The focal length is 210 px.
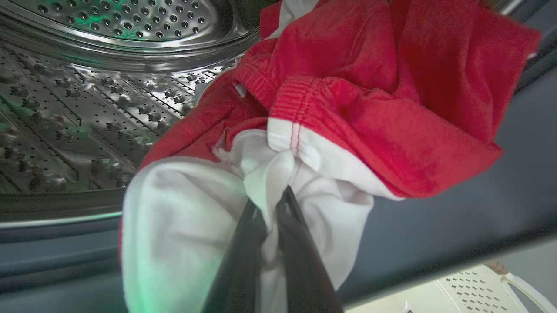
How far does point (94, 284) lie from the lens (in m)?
0.10

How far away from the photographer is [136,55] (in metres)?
0.30

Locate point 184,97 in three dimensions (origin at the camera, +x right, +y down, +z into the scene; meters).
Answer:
(-0.137, -0.078, 0.309)

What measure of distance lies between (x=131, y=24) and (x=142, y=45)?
0.03m

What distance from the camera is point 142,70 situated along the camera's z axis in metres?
0.31

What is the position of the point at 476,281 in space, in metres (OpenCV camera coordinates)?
(0.258, 0.169, 0.257)

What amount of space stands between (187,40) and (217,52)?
0.05 metres

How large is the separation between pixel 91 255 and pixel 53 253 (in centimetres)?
1.6

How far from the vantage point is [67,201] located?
0.395 feet

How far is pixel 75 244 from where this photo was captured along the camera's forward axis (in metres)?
0.10

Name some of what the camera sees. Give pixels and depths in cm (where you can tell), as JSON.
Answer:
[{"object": "steel drum", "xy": [109, 64], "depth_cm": 28.6}, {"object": "white garment", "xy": [182, 208]}]

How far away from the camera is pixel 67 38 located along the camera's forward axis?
251mm

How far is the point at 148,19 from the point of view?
0.905ft

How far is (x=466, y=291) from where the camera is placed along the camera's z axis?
0.926 feet

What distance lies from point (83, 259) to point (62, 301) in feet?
0.06
